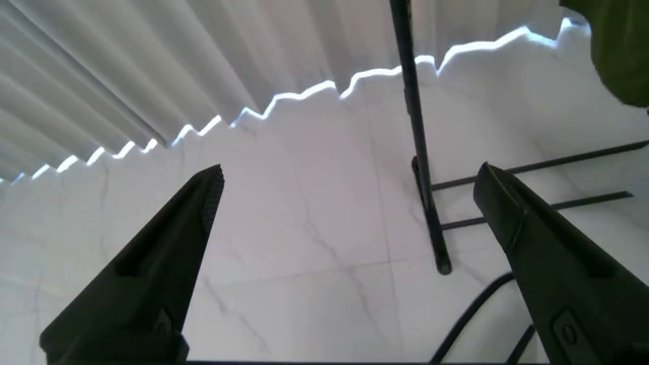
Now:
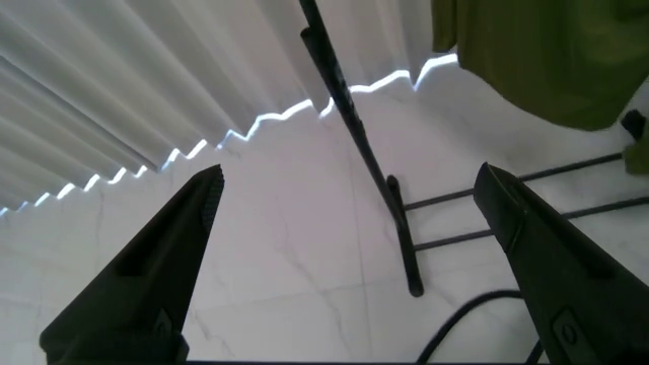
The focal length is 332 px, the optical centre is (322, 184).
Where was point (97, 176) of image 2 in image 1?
[102, 149]
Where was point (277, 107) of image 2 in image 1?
[296, 87]
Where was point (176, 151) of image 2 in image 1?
[188, 127]
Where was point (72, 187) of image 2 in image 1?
[74, 159]
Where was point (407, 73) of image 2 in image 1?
[430, 58]
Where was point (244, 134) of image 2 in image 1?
[261, 112]
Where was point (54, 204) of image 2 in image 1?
[54, 177]
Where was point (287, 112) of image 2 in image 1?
[306, 92]
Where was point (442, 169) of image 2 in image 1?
[468, 152]
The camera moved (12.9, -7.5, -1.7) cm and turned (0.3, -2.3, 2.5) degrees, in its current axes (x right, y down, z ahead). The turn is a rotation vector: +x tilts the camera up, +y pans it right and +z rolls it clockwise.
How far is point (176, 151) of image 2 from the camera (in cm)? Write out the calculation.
Same point in image 1: (188, 127)
Lens distortion: small
Corrected for the turn = (188, 127) rotated by (-0.3, 2.3, -2.5) degrees = (201, 135)
Parallax in x = 201 - 176 = 25 px
Pixels from centre = 201 - 322 = -121 px
Depth = (focal length · move right - pixels from centre · move ahead) / parallax = (332 · 12.9 - (-121) · (-1.7)) / 25 = (4282.8 - 205.7) / 25 = 4077.1 / 25 = 163.1 cm
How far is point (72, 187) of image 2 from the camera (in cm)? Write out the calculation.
Same point in image 1: (74, 159)
Lens distortion: small
Corrected for the turn = (74, 159) rotated by (-0.3, 2.3, -2.5) degrees = (93, 172)
Parallax in x = 93 - 72 = 21 px
Pixels from centre = 93 - 322 = -229 px
Depth = (focal length · move right - pixels from centre · move ahead) / parallax = (332 · 12.9 - (-229) · (-1.7)) / 21 = (4282.8 - 389.3) / 21 = 3893.5 / 21 = 185.4 cm
